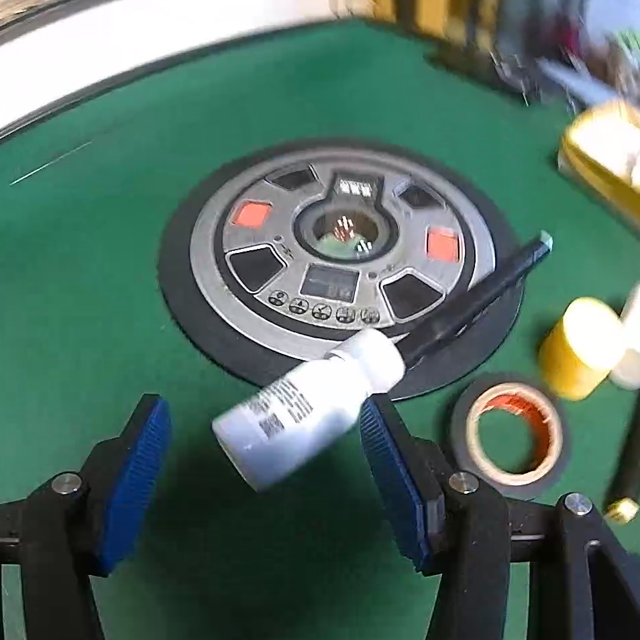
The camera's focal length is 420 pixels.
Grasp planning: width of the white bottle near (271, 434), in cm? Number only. 3.2
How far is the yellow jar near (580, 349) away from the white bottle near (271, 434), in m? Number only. 0.143
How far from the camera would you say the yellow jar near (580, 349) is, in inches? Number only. 5.8
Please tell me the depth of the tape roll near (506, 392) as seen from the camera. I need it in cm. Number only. 15.6
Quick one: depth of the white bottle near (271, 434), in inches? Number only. 5.7
